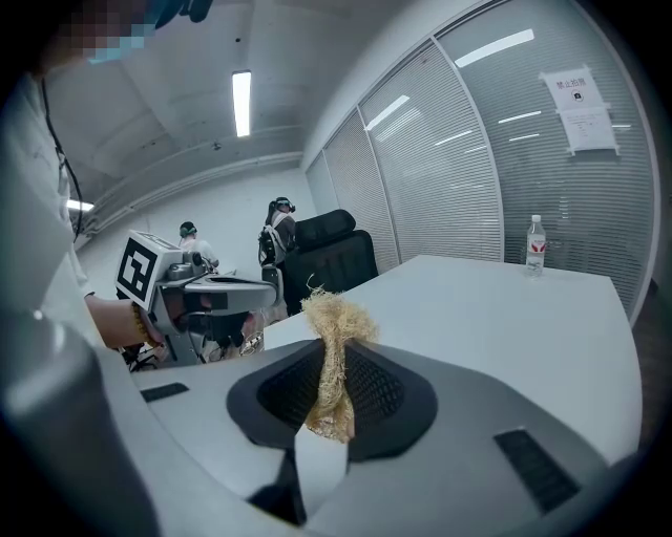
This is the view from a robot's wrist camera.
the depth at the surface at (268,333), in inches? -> 21.8 in.
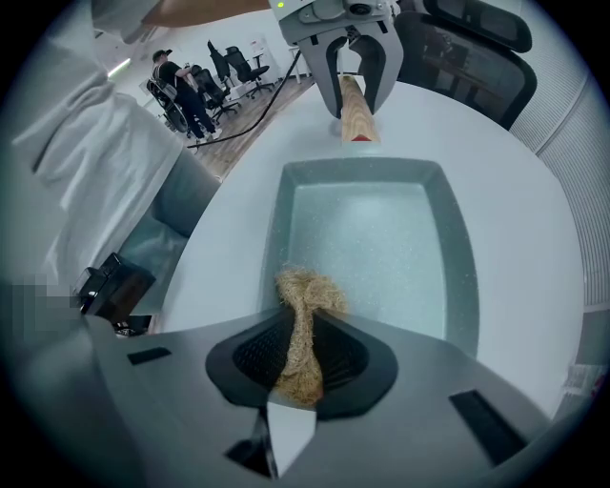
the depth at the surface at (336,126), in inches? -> 7.2 in.
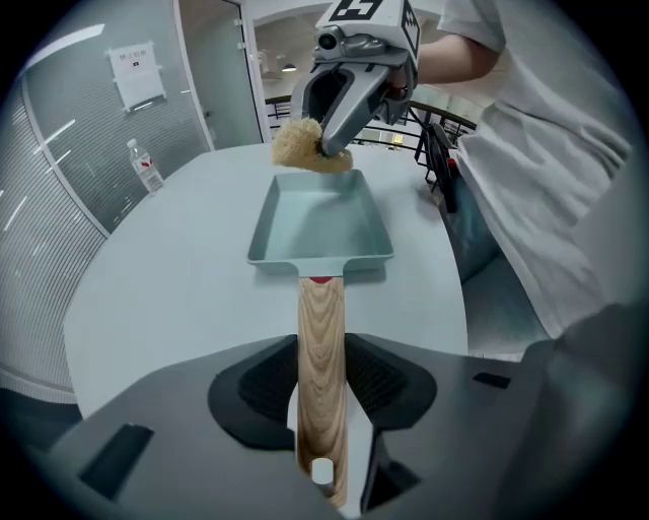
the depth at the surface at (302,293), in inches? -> 4.5 in.
